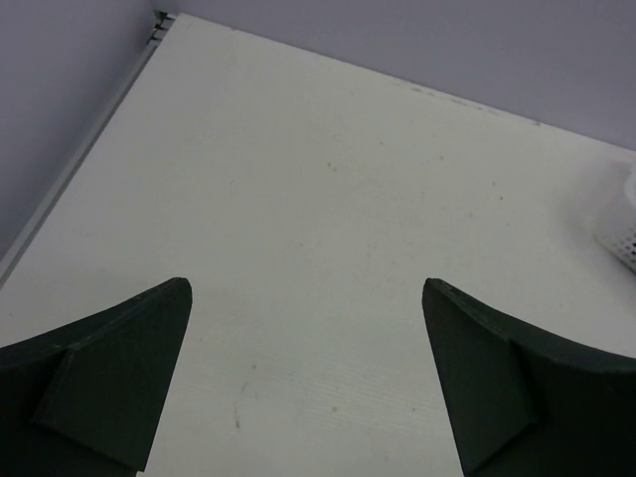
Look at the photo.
> Estimate the camera's range to pixel (496, 277). (in mm) No need to be exact. Use a full sentence.
From the lens, pixel (496, 277) is about 502 millimeters away.
> Estimate the camera's range to pixel (50, 345). (in mm) No need to be exact. Use a full sentence.
From the lens, pixel (50, 345) is about 82 millimeters away.
> Estimate the camera's range to pixel (349, 165). (in mm) No need to be exact. Use a full sentence.
From the lens, pixel (349, 165) is about 544 millimeters away.
> Estimate the camera's range to pixel (371, 289). (in mm) No need to be exact. Use a full sentence.
From the lens, pixel (371, 289) is about 458 millimeters away.
